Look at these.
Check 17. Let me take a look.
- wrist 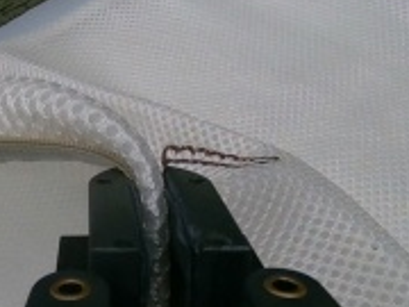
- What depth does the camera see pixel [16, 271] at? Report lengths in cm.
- Around 20.9 centimetres.
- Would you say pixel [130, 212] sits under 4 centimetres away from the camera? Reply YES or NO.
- NO.
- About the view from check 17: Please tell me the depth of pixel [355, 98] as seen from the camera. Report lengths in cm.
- Around 28.3 centimetres.
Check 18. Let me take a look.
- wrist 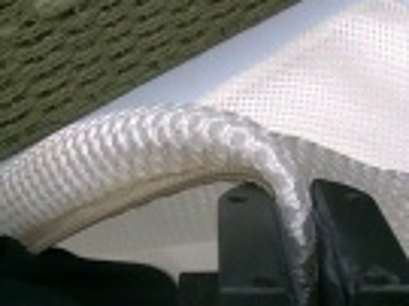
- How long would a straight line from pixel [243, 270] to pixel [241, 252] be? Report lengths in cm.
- Around 0.5 centimetres.
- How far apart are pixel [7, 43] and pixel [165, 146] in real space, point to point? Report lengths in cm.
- Around 23.5 centimetres.
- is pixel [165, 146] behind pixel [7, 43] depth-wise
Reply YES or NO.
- NO.
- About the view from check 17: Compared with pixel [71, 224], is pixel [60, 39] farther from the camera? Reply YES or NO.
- YES.
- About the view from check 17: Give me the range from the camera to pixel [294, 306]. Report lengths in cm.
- Around 6.9 centimetres.
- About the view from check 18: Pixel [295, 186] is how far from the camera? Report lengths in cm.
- Around 10.8 centimetres.
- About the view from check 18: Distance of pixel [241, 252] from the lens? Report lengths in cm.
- Around 8.5 centimetres.
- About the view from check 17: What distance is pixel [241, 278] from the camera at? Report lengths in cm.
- Around 7.9 centimetres.
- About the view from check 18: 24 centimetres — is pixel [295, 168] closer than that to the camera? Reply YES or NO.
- YES.
